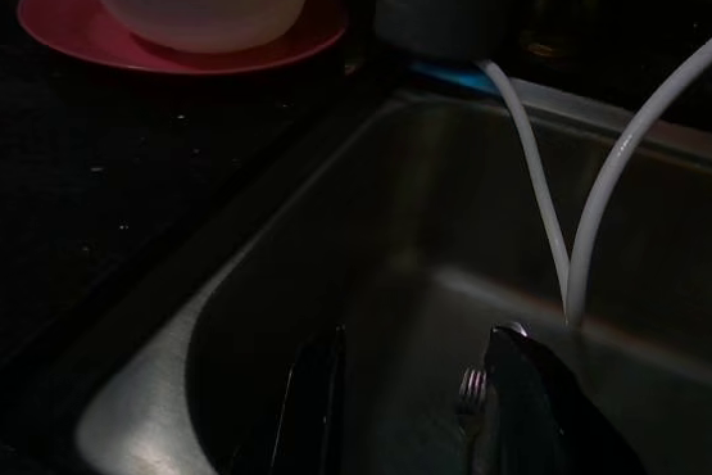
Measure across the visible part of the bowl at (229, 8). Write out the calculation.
Real span ~ 12.1 cm
Edges: (105, 8), (302, 8)
Span in the image = 302 - 105 = 197 px
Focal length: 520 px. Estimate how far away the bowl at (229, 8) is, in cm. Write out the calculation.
Distance from the camera = focal length * real span / span in the image = 520 * 12.1 / 197 = 31.9 cm
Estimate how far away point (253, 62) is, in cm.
33.4
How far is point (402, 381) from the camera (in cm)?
45.4
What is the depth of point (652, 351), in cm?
49.0
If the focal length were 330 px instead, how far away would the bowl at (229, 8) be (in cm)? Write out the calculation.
Distance from the camera = focal length * real span / span in the image = 330 * 12.1 / 197 = 20.3 cm
